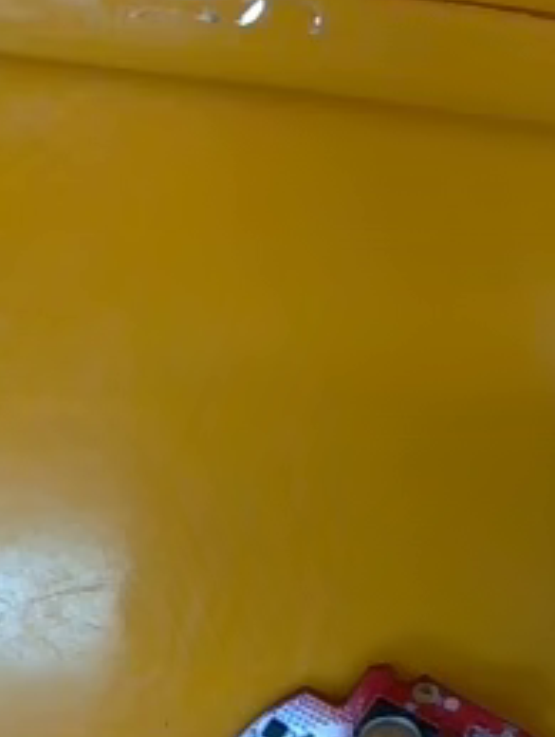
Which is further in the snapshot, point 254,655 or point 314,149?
point 254,655

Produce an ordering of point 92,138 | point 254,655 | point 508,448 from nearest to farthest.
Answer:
point 92,138, point 508,448, point 254,655

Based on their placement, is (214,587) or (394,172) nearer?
(394,172)

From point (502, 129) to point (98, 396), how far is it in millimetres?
105

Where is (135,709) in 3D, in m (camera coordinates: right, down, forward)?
(-0.036, 0.085, 0.290)

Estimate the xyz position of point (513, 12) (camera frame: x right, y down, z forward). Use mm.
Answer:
(34, -51, 155)

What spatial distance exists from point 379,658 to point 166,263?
0.116m

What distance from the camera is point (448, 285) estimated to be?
0.792ft

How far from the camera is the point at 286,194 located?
231 mm

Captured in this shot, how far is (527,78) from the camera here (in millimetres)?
159

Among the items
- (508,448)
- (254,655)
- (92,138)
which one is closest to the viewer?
(92,138)

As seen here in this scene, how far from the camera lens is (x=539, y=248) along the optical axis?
23.8 cm

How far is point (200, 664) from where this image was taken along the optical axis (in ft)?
0.933

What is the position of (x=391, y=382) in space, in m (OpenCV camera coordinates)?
(0.025, 0.003, 0.251)

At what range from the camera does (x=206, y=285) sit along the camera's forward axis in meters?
0.240

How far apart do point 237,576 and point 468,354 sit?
0.078 metres

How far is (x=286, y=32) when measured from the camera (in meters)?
0.155

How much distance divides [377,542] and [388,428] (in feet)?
0.100

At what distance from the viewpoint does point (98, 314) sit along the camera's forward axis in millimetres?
242

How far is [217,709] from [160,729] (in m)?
0.016

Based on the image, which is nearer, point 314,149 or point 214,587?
point 314,149

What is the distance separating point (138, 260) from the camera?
23.7 centimetres

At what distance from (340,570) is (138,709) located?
0.213 feet
